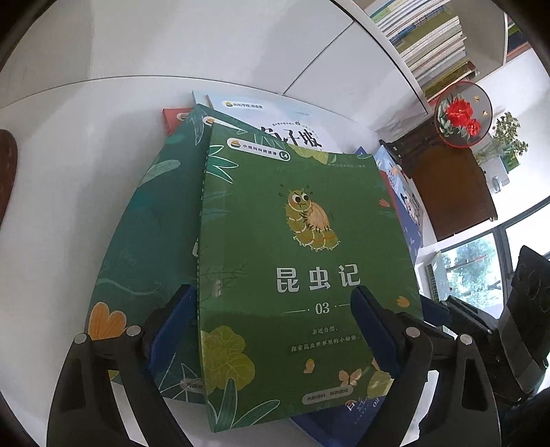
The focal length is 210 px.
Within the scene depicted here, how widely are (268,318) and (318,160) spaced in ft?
0.467

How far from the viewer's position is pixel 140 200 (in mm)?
112

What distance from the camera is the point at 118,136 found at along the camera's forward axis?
124 mm

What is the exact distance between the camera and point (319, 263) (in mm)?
143

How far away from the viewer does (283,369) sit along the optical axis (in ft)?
0.354

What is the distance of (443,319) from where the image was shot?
0.383 ft

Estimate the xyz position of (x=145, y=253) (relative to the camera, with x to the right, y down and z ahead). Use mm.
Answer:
(-74, 14, 106)

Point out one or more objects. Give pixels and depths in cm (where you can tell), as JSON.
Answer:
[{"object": "white table", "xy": [86, 154]}, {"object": "darker green book", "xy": [147, 223], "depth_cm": 11.1}]

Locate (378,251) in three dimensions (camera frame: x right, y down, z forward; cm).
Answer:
(8.5, 1.8, 15.5)

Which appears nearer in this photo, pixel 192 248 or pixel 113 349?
pixel 113 349

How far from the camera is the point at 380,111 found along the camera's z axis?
0.400 m

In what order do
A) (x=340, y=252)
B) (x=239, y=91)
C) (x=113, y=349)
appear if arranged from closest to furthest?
(x=113, y=349) → (x=340, y=252) → (x=239, y=91)

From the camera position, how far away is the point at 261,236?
13.7cm

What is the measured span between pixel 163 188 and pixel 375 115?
0.501 meters

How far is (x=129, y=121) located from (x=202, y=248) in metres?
0.134

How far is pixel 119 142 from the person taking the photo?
124 millimetres

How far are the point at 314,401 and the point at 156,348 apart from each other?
0.340 ft

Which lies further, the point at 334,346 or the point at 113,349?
the point at 334,346
